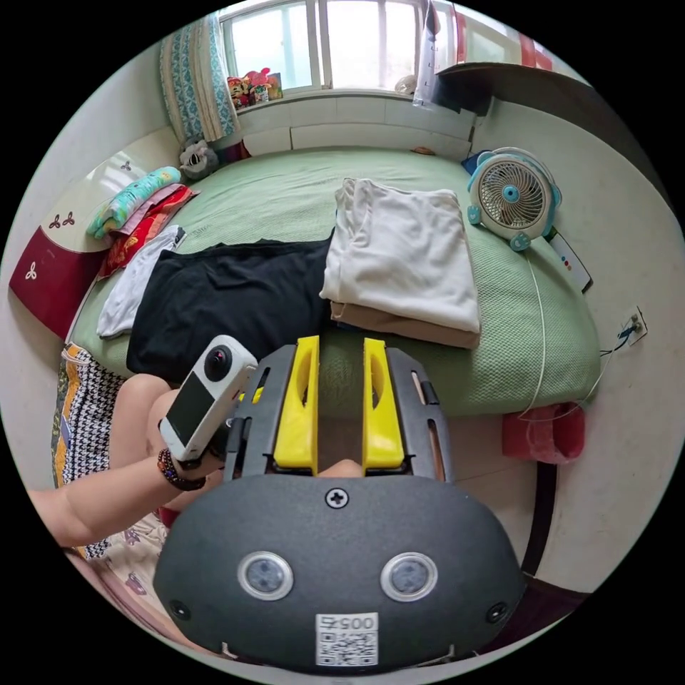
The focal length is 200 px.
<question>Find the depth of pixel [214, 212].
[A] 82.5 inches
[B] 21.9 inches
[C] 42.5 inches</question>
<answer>[B] 21.9 inches</answer>
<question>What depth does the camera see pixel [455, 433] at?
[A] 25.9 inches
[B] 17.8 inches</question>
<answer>[A] 25.9 inches</answer>
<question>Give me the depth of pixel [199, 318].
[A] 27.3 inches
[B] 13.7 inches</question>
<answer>[B] 13.7 inches</answer>
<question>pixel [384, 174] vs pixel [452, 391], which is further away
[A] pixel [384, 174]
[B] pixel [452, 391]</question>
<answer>[A] pixel [384, 174]</answer>
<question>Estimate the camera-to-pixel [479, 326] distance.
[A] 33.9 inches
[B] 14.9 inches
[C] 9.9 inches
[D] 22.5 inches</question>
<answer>[C] 9.9 inches</answer>
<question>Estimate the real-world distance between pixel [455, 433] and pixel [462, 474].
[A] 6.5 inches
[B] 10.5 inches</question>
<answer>[A] 6.5 inches</answer>
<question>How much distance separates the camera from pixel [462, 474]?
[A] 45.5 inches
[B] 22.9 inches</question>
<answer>[B] 22.9 inches</answer>
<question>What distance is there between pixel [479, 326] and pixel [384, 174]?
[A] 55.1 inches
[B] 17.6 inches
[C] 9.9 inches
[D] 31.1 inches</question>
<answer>[D] 31.1 inches</answer>
